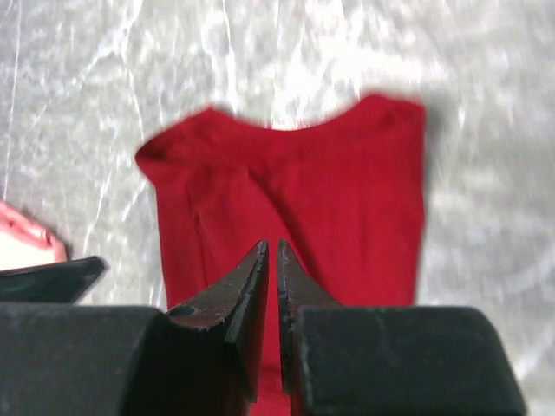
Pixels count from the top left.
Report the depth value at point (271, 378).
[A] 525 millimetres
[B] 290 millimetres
[B]

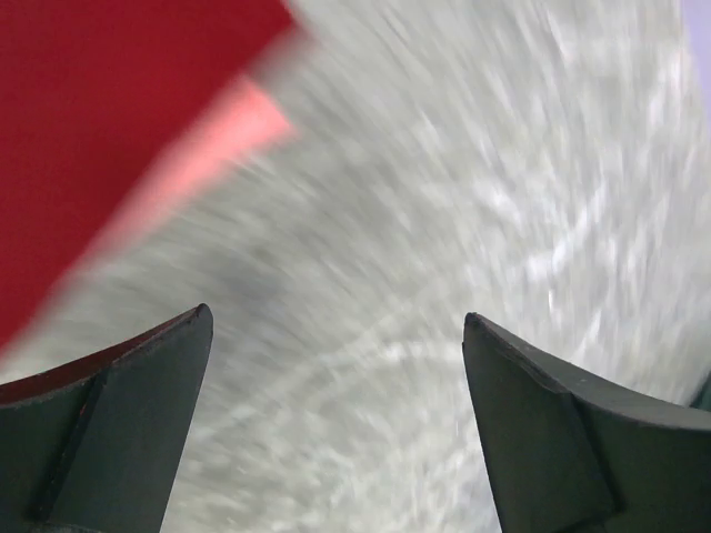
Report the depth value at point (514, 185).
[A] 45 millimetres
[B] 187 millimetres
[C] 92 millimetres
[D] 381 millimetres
[D]

